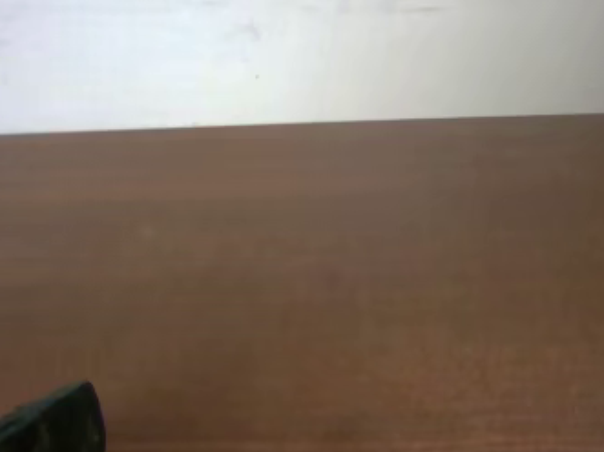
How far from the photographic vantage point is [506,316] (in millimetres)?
349

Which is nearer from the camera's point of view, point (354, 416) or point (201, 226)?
point (354, 416)

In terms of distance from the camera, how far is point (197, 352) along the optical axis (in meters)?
0.355

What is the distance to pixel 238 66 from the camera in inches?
23.52

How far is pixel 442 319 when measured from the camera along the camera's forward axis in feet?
1.158

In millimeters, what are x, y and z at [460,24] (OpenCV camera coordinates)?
(154, -196, 554)

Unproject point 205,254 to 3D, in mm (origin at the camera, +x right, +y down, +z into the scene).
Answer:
(-66, 20, 437)

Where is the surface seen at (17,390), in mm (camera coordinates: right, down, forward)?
(-150, 88, 346)

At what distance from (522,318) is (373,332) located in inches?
3.61

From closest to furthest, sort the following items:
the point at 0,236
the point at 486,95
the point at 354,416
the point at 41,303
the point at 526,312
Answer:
the point at 354,416 → the point at 526,312 → the point at 41,303 → the point at 0,236 → the point at 486,95

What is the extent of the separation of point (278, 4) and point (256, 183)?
0.177m

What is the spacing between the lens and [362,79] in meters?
0.593

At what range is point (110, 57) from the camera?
603 millimetres

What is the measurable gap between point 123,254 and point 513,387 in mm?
285

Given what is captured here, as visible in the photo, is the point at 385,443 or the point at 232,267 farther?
the point at 232,267

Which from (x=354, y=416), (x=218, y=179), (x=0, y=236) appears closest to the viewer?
(x=354, y=416)

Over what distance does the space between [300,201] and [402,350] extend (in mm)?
186

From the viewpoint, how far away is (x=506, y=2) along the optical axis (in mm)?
539

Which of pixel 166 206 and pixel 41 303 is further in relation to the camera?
pixel 166 206

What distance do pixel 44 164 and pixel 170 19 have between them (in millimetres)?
179

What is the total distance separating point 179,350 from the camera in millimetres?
357

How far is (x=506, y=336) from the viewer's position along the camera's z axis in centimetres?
33.6

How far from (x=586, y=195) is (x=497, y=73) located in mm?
182
